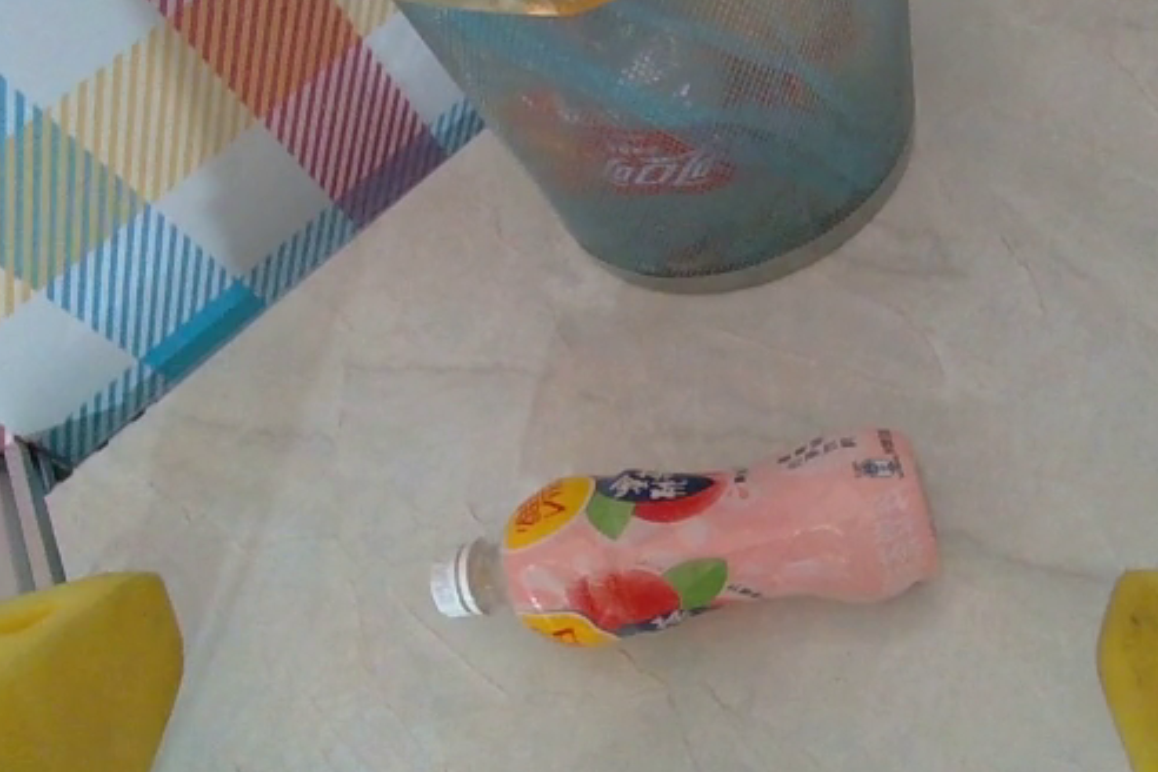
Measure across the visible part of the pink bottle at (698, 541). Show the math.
Real span ≈ 20.4 cm
Opposite edges: (432, 580), (928, 508)
Span in pixels = √((928 − 432)² + (580 − 508)²) = 501 px
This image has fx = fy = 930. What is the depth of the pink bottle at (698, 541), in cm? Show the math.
Depth = focal length × real span ÷ span in pixels = 930 × 20.4 ÷ 501 = 37.9 cm
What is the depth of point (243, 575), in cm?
49.1
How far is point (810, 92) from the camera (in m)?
0.39
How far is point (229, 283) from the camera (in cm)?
65.7
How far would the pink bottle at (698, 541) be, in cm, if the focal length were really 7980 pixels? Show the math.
Depth = focal length × real span ÷ span in pixels = 7980 × 20.4 ÷ 501 = 324.9 cm
